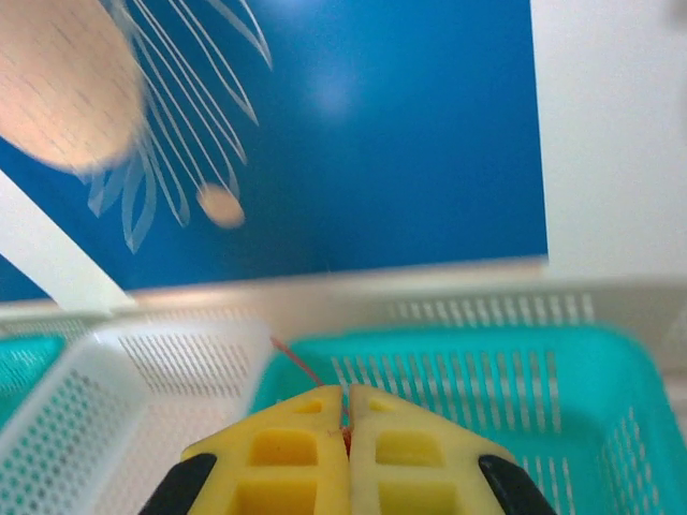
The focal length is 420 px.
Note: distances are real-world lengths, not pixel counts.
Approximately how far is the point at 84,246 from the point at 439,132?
1.174 feet

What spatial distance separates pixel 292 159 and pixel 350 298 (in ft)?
0.47

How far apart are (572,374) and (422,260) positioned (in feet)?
0.42

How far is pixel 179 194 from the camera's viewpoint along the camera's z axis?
0.33 meters

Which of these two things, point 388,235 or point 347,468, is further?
point 388,235

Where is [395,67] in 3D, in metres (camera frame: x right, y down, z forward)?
(0.029, -0.101, 0.223)

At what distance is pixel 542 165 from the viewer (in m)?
0.24

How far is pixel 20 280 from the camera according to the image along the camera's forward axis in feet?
1.62

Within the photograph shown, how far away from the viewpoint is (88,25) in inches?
9.69

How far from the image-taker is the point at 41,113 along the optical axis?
11.90 inches

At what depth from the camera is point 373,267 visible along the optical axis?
338mm

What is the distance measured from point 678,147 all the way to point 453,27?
134mm

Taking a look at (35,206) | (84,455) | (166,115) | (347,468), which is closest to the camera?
(347,468)

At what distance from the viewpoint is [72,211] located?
0.38 metres

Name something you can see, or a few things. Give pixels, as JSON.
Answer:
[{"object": "red cable", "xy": [296, 361]}]

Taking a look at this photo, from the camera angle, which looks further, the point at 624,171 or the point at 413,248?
the point at 413,248

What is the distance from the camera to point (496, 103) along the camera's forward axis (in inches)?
8.80

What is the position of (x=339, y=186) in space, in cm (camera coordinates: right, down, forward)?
(-0.1, -4.9, 28.7)
